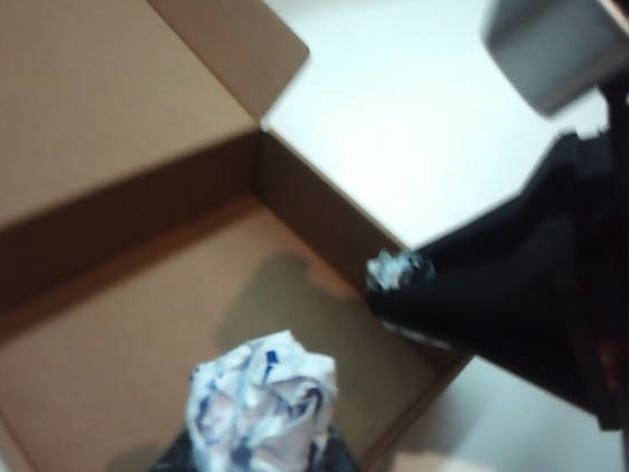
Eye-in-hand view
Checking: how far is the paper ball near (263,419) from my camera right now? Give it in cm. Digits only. 9.2
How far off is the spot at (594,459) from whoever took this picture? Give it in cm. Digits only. 30.5
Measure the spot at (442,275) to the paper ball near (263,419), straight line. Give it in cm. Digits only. 11.9
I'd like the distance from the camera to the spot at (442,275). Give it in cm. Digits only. 19.5
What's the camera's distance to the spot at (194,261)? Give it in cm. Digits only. 32.2
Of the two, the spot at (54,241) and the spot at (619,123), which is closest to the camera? spot at (619,123)
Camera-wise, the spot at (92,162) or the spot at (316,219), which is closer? spot at (92,162)
